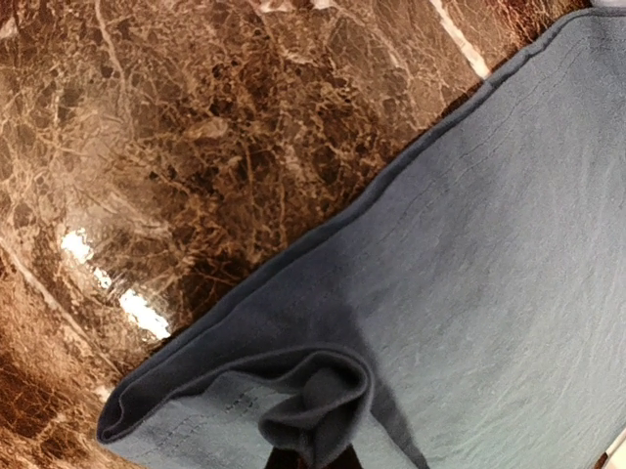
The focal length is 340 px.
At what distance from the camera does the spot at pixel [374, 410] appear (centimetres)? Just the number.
13.5
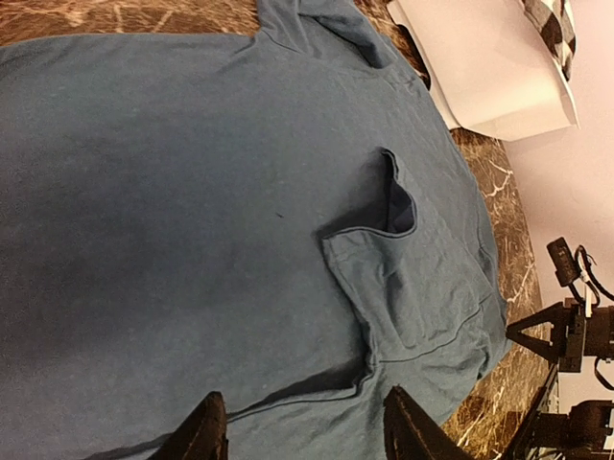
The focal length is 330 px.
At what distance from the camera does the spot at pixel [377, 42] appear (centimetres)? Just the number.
27.6
